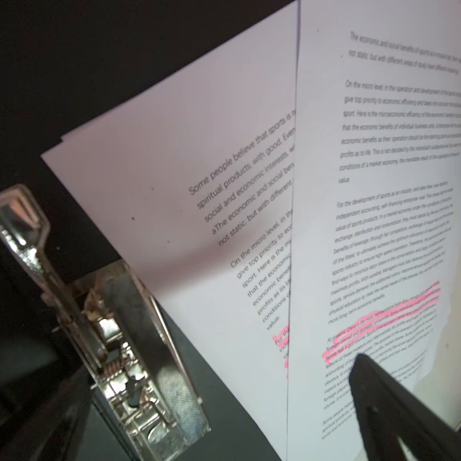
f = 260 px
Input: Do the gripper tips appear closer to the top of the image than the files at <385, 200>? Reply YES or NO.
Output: NO.
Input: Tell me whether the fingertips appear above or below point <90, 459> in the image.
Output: Above.
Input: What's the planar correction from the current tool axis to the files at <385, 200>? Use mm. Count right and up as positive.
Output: 111, 27
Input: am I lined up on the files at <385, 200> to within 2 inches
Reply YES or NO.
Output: NO.
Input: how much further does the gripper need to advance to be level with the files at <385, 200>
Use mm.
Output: 94
